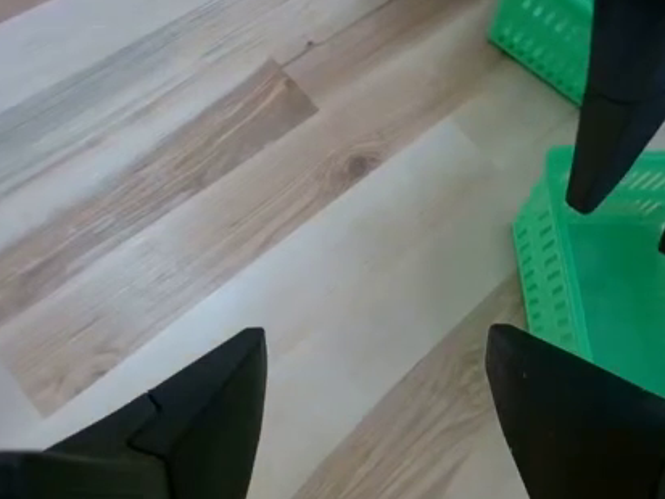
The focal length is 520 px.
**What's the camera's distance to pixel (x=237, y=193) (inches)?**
10.3 in

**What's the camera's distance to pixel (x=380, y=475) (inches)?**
9.3 in

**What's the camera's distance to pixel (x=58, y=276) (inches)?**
9.2 in

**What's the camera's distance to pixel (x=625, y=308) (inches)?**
11.2 in

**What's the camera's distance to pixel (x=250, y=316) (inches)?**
9.7 in

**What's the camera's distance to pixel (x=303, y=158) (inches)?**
10.8 in

